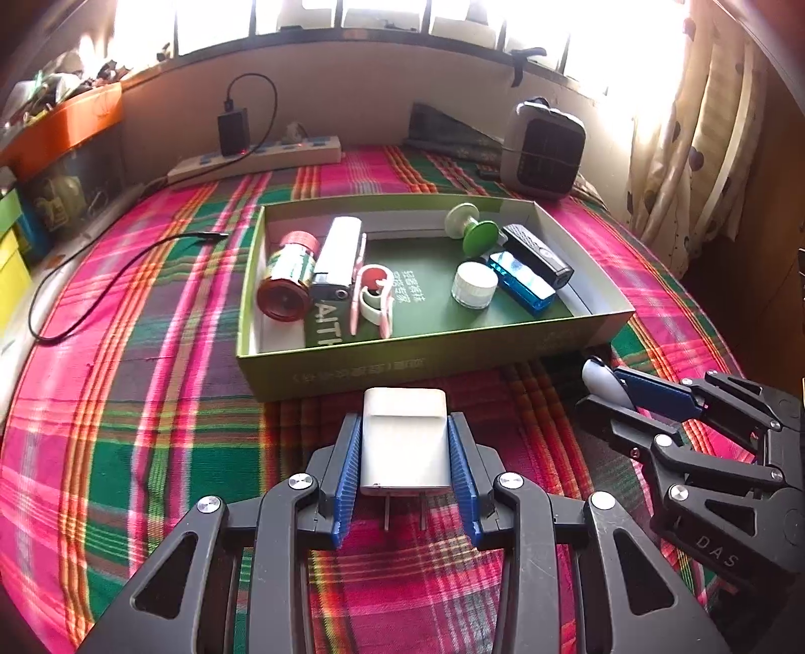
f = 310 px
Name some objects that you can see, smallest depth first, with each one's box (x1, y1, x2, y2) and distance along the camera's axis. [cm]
1. green cardboard box: [236, 194, 634, 401], 11.7 cm
2. red-lidded jar: [256, 231, 320, 322], 15.8 cm
3. white lighter: [310, 216, 362, 301], 16.3 cm
4. pink scissors: [350, 264, 394, 339], 17.3 cm
5. white round container: [451, 262, 498, 310], 18.4 cm
6. black rectangular device: [502, 224, 574, 290], 21.8 cm
7. green suction cup hook: [445, 203, 500, 258], 22.9 cm
8. black rectangular device: [218, 108, 250, 156], 29.7 cm
9. white power strip: [167, 136, 342, 188], 34.6 cm

